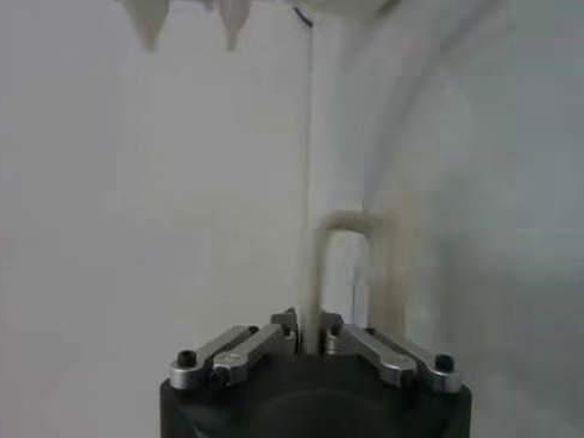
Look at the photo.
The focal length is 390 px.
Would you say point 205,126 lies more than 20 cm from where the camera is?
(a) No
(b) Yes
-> (b) Yes
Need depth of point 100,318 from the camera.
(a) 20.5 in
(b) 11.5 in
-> (a) 20.5 in
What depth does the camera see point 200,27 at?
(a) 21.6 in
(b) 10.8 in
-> (a) 21.6 in
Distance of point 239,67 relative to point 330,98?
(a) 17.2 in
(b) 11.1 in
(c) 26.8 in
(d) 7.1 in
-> (d) 7.1 in
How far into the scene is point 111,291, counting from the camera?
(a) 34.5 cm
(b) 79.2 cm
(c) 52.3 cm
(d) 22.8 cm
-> (c) 52.3 cm
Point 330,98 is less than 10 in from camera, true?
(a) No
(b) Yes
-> (a) No
